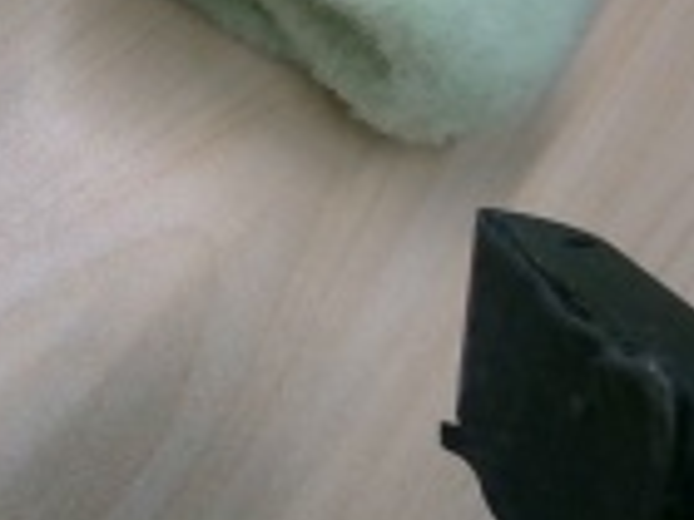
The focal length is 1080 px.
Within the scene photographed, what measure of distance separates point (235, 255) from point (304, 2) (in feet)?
0.113

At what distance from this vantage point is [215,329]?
0.447 feet

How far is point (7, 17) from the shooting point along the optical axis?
0.146 metres

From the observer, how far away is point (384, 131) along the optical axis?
0.517 feet

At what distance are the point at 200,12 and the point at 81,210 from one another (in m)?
0.038

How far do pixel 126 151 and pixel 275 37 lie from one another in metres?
0.029

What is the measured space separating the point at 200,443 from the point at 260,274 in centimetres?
2.4

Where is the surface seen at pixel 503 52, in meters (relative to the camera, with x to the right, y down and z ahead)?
(0.018, -0.026, 0.138)

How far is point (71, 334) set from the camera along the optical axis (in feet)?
0.426

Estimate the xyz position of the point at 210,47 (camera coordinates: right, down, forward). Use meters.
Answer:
(-0.020, -0.031, 0.155)

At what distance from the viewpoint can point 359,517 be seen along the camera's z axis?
132mm

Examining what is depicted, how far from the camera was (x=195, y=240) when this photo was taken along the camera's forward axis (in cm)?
14.1

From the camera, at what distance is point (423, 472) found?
137 mm

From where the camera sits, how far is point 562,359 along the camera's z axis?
0.086 metres

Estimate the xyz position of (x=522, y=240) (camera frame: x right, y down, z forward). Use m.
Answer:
(0.014, -0.002, 0.098)

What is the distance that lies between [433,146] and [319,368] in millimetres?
40

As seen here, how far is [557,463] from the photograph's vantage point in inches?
3.46

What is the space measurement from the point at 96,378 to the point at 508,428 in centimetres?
5.4
